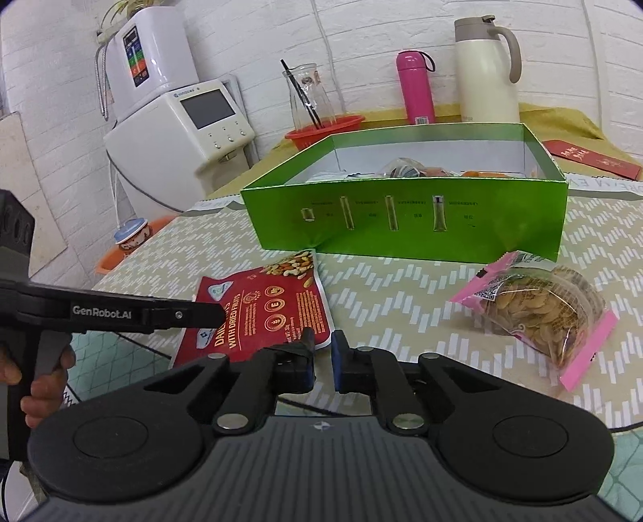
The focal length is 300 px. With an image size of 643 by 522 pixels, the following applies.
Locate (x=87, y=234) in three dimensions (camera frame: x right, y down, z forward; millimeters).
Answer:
(-810, -93, 797)

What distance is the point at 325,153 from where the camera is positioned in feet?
1.34

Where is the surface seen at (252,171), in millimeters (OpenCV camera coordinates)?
(-170, -217, 688)

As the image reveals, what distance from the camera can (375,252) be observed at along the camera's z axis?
0.813 feet

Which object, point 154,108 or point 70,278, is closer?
point 154,108

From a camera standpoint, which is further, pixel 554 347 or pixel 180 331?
pixel 180 331

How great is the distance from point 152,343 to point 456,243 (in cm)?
26.2

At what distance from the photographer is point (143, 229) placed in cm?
68.9

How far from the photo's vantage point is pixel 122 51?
544 millimetres

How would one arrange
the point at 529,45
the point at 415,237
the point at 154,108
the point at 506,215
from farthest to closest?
the point at 154,108
the point at 529,45
the point at 415,237
the point at 506,215

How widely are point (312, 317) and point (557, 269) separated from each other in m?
0.15

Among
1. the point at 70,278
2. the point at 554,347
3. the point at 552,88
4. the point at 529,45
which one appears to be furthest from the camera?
the point at 70,278

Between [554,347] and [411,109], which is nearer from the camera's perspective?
[554,347]

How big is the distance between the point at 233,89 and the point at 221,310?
31.67 inches

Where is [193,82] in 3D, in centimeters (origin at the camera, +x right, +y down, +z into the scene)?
(-36.1, -49.8, 67.2)

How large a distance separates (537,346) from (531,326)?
1.4cm

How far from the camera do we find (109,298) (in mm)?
119

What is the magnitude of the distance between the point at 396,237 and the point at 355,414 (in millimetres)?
138

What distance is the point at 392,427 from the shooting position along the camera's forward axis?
0.05 m

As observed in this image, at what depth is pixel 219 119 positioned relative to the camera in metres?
0.70

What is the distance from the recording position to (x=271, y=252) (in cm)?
30.3

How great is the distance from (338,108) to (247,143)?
12.05 inches

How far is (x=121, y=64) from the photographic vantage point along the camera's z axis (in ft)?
1.88
